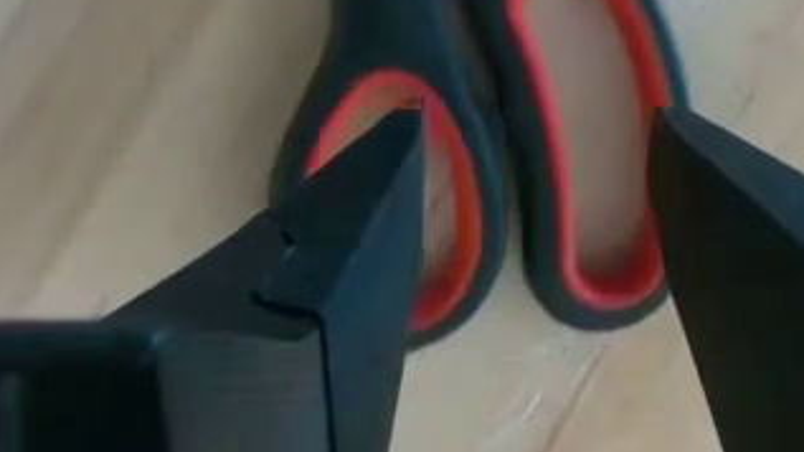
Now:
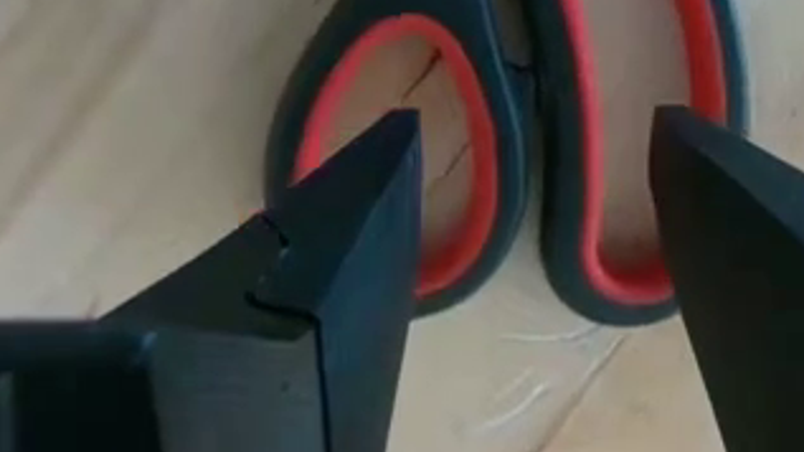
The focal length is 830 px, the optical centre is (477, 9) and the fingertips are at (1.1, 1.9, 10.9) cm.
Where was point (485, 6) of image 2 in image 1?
[452, 56]
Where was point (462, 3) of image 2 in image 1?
[432, 55]
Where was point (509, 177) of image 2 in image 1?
[490, 210]
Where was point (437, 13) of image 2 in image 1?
[410, 66]
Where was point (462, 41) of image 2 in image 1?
[436, 89]
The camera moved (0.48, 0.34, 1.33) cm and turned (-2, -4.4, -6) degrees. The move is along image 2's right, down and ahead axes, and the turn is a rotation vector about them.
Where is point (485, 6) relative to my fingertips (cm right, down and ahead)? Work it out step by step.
Match in image 1: (452, 56)
Lens distortion: small
With the camera's turn undone = (452, 56) rotated by (2, 4.4, 6) degrees = (512, 28)
Parallax in x = 512 - 485 = 27 px
Pixels from centre = 512 - 477 = 35 px
Depth = (focal length * move right - pixels from centre * move ahead) / parallax = (830 * 0.48 - 35 * 1.33) / 27 = (398.4 - 46.55) / 27 = 351.85 / 27 = 13.0 cm
Right of the camera = (x - centre x) * depth / focal length = (485 - 477) * 13.0 / 830 = 0.1 cm
Down from the camera = (y - centre y) * depth / focal length = (6 - 9) * 13.0 / 830 = 0.0 cm
From the fingertips = (right, down, depth) - fingertips = (0.1, 0.0, 13.0) - (1.1, 1.9, 10.9) = (-1.0, -1.9, 2.1) cm
Between the fingers? no
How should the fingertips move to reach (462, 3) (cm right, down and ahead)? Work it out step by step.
Match in image 1: (432, 55)
Lens distortion: small
With the camera's turn undone = (432, 55) rotated by (2, 4.4, 6) degrees = (493, 24)
Parallax in x = 493 - 462 = 31 px
Pixels from centre = 493 - 477 = 16 px
Depth = (focal length * move right - pixels from centre * move ahead) / parallax = (830 * 0.48 - 16 * 1.33) / 31 = (398.4 - 21.28) / 31 = 377.12 / 31 = 12.2 cm
Right of the camera = (x - centre x) * depth / focal length = (462 - 477) * 12.2 / 830 = -0.2 cm
Down from the camera = (y - centre y) * depth / focal length = (3 - 9) * 12.2 / 830 = -0.1 cm
From the fingertips = (right, down, depth) - fingertips = (-0.2, -0.1, 12.2) - (1.1, 1.9, 10.9) = (-1.3, -2.0, 1.3) cm
Between the fingers? no
